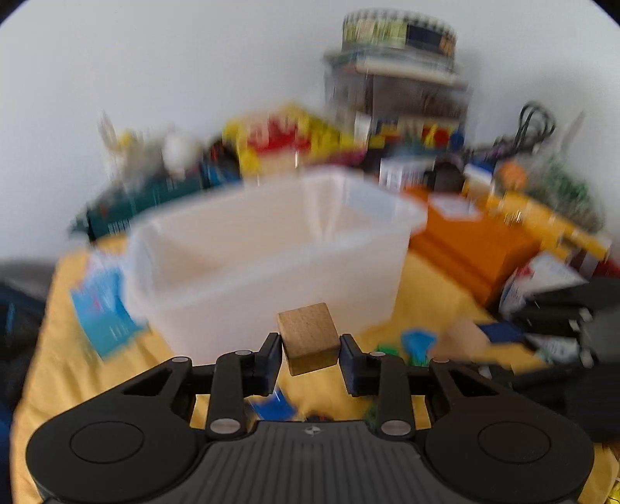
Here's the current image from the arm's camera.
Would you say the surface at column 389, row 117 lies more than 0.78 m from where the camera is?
no
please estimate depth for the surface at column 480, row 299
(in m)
approx. 0.354 m
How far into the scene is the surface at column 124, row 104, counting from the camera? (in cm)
approx. 48.6 cm
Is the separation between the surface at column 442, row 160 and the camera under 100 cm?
yes
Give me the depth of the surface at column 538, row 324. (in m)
approx. 0.153 m
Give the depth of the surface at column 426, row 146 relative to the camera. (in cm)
approx. 55.2 cm
